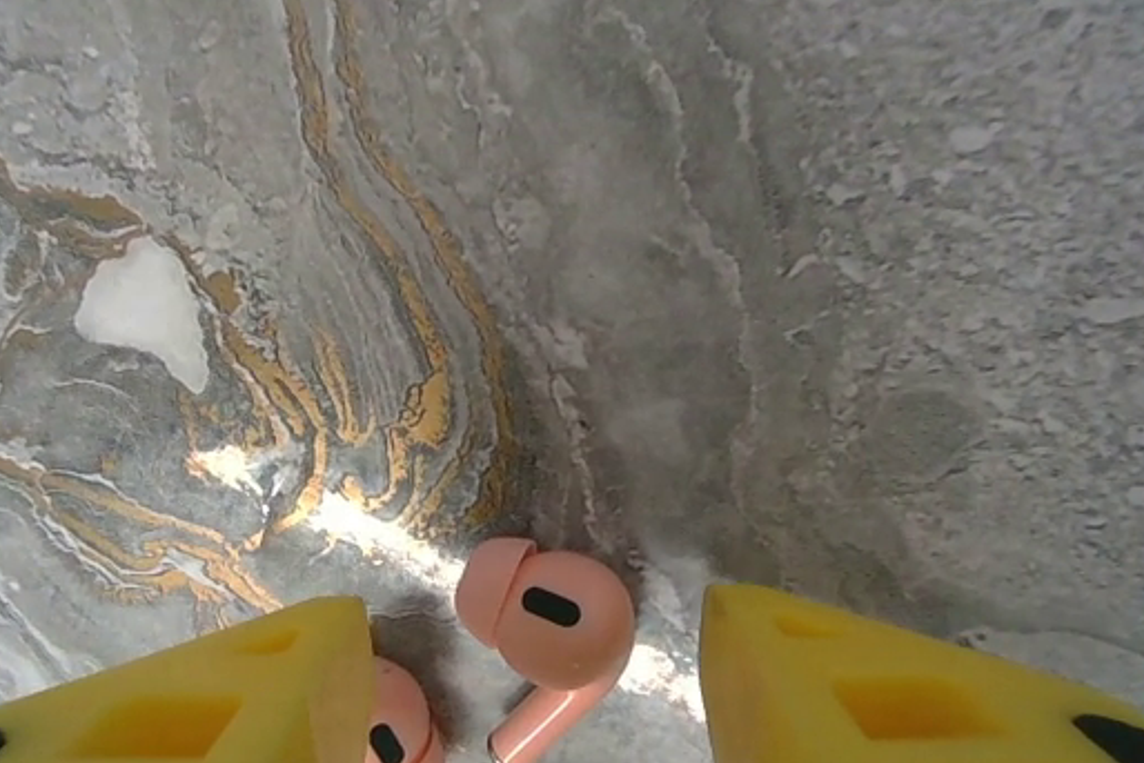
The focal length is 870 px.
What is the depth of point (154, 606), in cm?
12.5
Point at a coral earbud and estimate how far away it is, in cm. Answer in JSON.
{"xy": [555, 612], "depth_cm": 9.7}
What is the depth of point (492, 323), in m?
0.105
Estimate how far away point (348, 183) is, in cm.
10.6
